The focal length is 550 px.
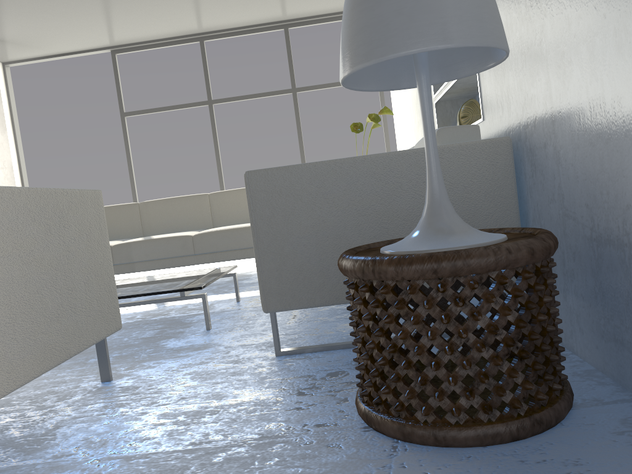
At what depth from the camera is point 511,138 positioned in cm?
169

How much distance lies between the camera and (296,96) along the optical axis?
6126mm

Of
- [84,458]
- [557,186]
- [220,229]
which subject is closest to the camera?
[84,458]

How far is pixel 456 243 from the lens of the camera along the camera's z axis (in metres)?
1.06

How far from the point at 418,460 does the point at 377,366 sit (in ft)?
0.62

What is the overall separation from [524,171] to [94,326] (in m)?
1.31

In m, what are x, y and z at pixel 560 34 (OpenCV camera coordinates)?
(0.56, -0.46, 1.25)

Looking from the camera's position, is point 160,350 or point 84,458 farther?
point 160,350

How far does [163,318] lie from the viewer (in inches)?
106

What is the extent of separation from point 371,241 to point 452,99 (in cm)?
152

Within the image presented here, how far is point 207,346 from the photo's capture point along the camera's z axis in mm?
1998

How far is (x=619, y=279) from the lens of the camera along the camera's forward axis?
1111mm

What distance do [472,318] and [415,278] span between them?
0.12 metres

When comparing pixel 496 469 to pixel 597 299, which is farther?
pixel 597 299

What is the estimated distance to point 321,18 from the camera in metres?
6.03

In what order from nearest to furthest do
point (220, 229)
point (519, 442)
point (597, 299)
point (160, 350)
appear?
point (519, 442) → point (597, 299) → point (160, 350) → point (220, 229)

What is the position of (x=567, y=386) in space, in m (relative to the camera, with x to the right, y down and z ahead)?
(0.51, 0.30, 1.10)

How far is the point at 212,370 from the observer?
1677mm

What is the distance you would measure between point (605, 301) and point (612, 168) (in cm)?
30

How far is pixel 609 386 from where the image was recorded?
1.17 metres

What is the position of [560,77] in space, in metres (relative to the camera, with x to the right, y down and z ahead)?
(0.57, -0.37, 1.28)

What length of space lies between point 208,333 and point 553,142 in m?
1.47
